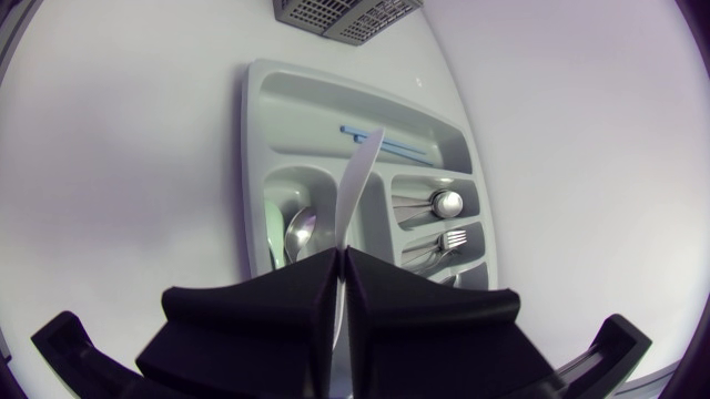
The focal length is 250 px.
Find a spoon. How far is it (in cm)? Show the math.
Location: (300, 231)
Opposite edges: (286, 253), (312, 209)
Size in the image = √((312 − 286)² + (253 − 209)²) = 51 px
Physical size ≈ 4.0 cm
Depth = focal length × physical size / size in the image = 250 × 4.0 / 51 = 19.6 cm
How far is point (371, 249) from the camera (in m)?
0.22
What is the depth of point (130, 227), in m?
0.12
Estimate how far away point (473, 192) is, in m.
0.37
